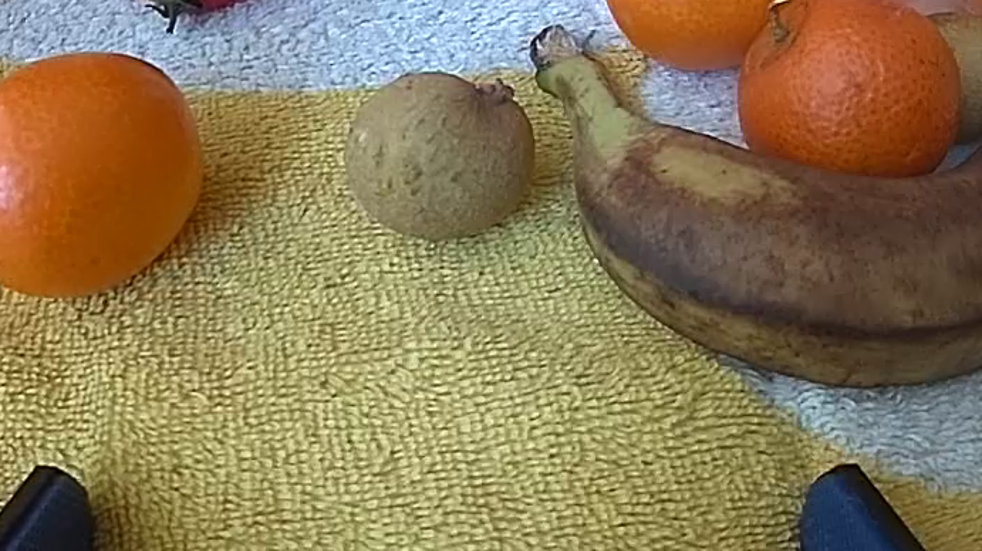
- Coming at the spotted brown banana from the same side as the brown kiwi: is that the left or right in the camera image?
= left
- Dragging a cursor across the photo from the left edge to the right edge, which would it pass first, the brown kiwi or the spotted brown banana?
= the brown kiwi
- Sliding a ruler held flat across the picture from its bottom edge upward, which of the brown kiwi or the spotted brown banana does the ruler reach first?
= the spotted brown banana
